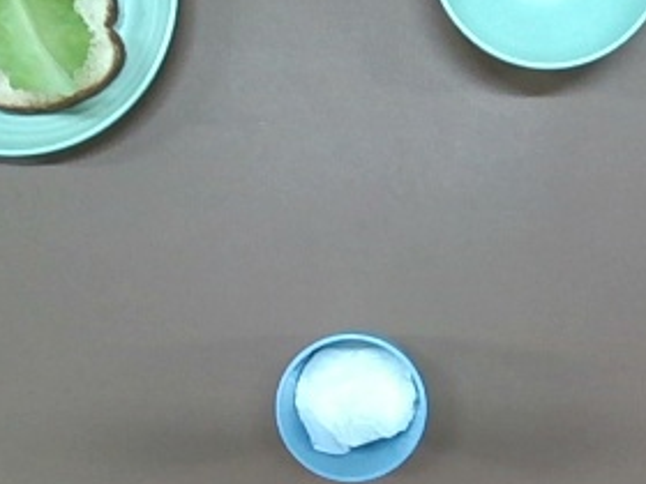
Operator: please estimate depth for the spot at column 416, row 86
Options: 28.3 cm | 56.1 cm
Robot: 56.1 cm
Operator: please estimate depth for the spot at column 100, row 367
Options: 95.7 cm | 58.0 cm | 35.2 cm | 21.4 cm
Robot: 58.0 cm
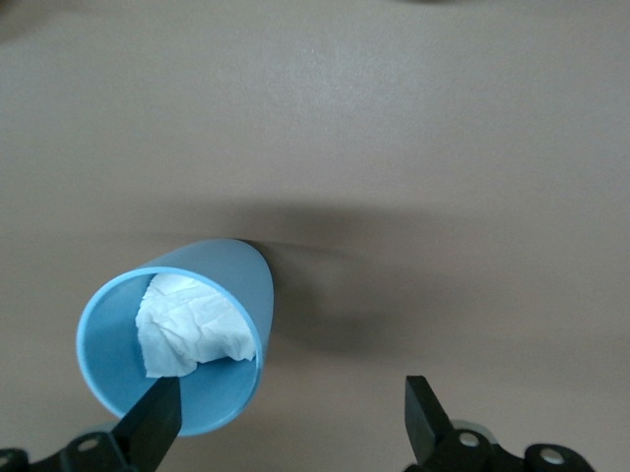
Operator: please estimate depth for the spot at column 379, row 79
Options: 22.8 cm | 7.1 cm | 12.7 cm
Robot: 22.8 cm
Operator: please estimate depth for the spot at column 383, row 223
Options: 24.8 cm | 49.4 cm | 35.0 cm | 17.6 cm
Robot: 24.8 cm
